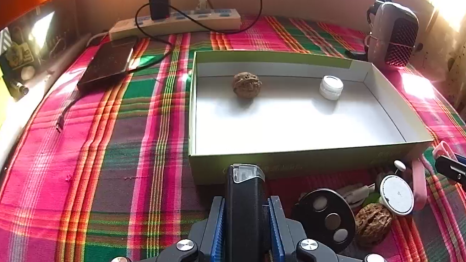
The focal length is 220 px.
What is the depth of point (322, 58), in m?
0.245
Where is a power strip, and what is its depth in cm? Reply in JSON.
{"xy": [218, 18], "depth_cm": 34.8}
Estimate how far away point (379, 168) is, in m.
0.181
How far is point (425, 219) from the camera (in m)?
0.147
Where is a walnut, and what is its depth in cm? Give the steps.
Position in the image: (246, 84)
Edges: (232, 81), (260, 89)
Apparent size = √((260 − 232)² + (89 − 81)²) = 29 px
Actual size ≈ 2.9 cm
Distance = focal length × actual size ÷ apparent size = 220 × 2.9 ÷ 29 = 22.0 cm
